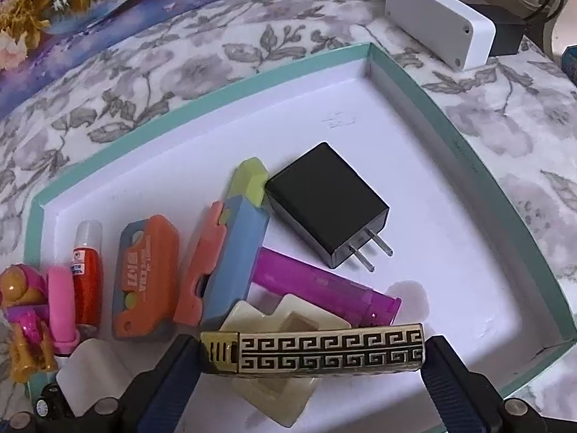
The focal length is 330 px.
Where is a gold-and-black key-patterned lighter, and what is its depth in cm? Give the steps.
Pixel: (318, 350)
Edges: (312, 331), (313, 378)
Span in pixels = sqrt((313 - 312)**2 + (378 - 331)**2) = 47 px
Actual span ~ 1.6 cm
Distance from the camera = focal length * actual span / span in pixels = 330 * 1.6 / 47 = 11.2 cm
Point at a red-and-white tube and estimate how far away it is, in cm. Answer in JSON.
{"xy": [87, 277], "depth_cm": 17.6}
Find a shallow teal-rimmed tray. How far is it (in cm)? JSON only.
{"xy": [435, 195], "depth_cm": 18.3}
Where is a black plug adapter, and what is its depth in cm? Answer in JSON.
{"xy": [328, 204], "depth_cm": 15.9}
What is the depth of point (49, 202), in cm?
20.9
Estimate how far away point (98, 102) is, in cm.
27.9
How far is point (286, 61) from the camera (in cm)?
25.5
